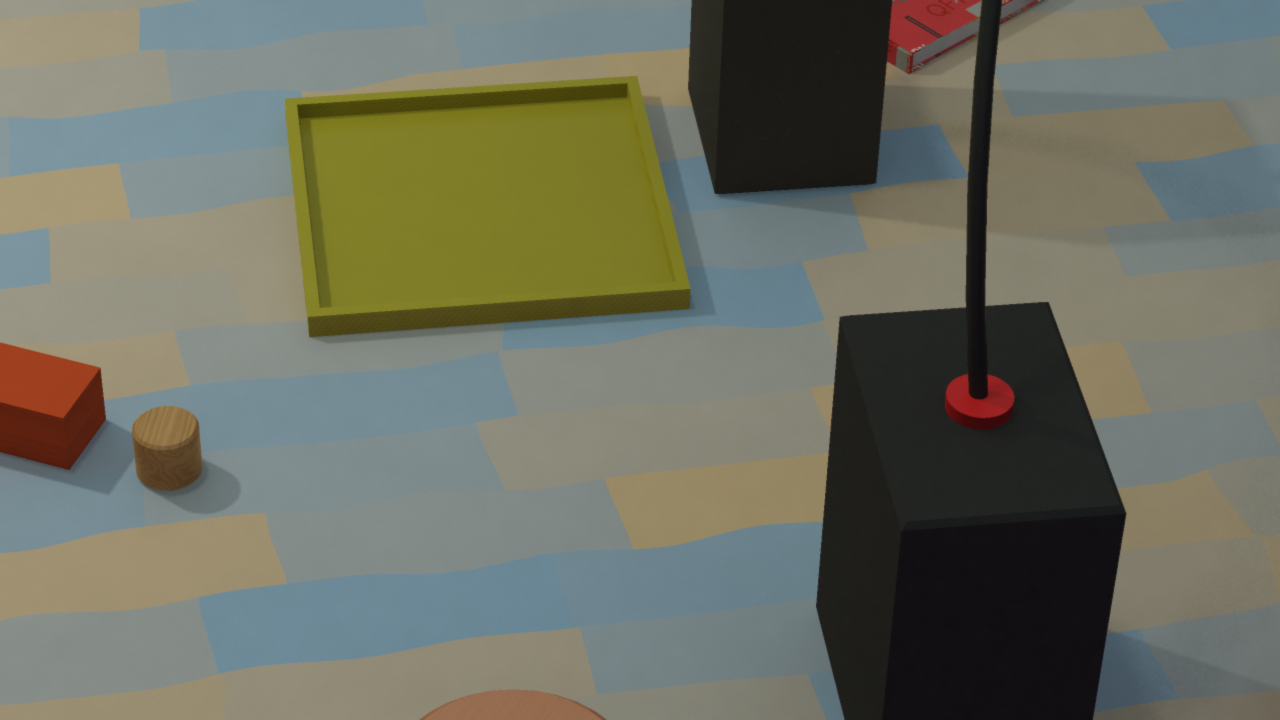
Query: which one closer to camera, point <1086, 64> or the cylinder at <167, 448>?
Options: point <1086, 64> | the cylinder at <167, 448>
Result: the cylinder at <167, 448>
Query: I'd like the distance from the camera to the tray at <481, 206>.
Options: 0.63 metres | 1.36 metres
Result: 1.36 metres
Query: Give the 3D distance separating the tray at <481, 206> and the cylinder at <167, 448>.
Options: 0.32 metres | 0.21 metres
Result: 0.21 metres
Query: camera to point <1040, 345> distance pls
Options: 1.08 metres | 0.50 metres
Result: 1.08 metres
Query: Point <1129, 698>: more than 0.7 metres from the lens or not?
Options: No | Yes
Result: Yes
Query: What's the camera's distance to point <1056, 694>?
Options: 0.52 metres | 0.12 metres | 1.07 metres | 0.25 metres
Result: 1.07 metres
Query: How much distance separates the camera from point <860, 669>?
Options: 1.10 metres | 0.57 metres | 2.13 metres | 4.11 metres
Result: 1.10 metres
Query: what depth is point <324, 243> at
Options: 1.33 metres | 2.73 metres | 3.90 metres | 1.91 metres
Result: 1.33 metres
